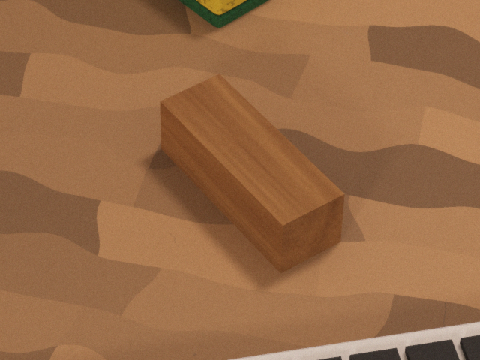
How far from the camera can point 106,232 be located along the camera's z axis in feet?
2.04

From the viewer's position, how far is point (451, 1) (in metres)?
0.72

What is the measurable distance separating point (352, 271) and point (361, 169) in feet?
0.17

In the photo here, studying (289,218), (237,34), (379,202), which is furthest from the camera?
(237,34)

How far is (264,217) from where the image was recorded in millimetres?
602

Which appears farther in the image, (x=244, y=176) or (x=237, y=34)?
(x=237, y=34)

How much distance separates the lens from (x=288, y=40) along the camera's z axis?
0.70 m

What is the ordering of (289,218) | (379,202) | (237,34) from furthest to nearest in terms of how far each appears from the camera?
(237,34), (379,202), (289,218)

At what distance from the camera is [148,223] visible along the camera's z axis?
24.66 inches

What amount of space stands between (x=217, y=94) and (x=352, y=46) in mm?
84

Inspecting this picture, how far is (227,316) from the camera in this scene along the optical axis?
0.59m

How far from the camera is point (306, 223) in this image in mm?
600

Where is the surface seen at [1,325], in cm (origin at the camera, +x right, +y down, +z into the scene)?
(-8.3, 5.0, 59.1)

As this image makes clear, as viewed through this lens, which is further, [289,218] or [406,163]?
[406,163]

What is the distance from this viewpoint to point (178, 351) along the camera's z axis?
1.916 feet

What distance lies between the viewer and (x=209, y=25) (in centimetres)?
70.6

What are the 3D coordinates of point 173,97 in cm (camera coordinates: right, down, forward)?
(-2.5, -3.1, 63.8)

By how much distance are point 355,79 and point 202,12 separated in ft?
0.23

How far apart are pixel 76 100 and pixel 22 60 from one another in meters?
0.03

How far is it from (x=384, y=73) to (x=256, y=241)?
0.11 m

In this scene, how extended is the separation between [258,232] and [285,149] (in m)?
0.03

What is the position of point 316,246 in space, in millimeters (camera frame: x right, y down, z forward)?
(28, 24, 613)

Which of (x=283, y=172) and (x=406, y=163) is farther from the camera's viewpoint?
(x=406, y=163)
